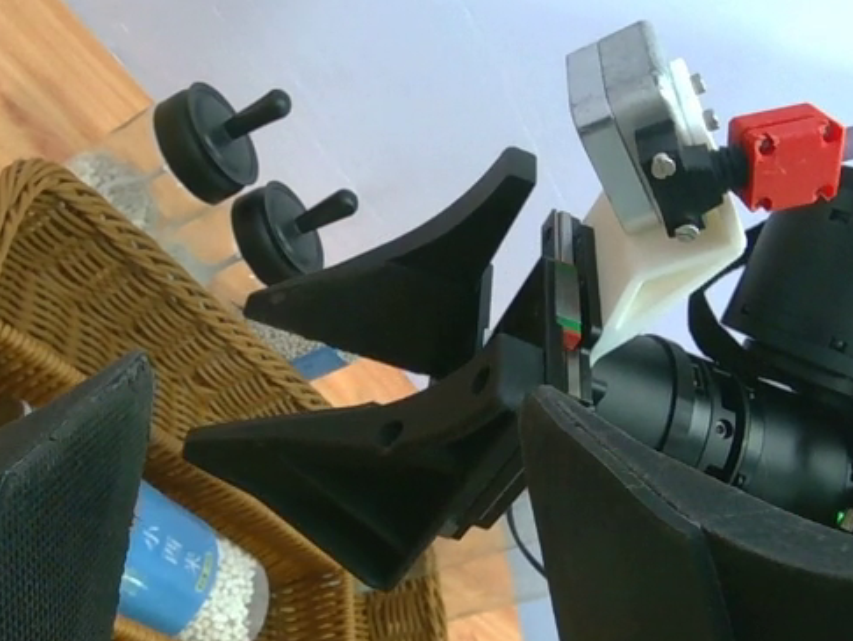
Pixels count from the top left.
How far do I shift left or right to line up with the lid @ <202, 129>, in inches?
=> Left by 3 in
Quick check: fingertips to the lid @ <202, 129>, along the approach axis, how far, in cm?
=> 24 cm
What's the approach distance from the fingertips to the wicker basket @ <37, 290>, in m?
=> 0.16 m
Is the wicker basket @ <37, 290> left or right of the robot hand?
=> Left
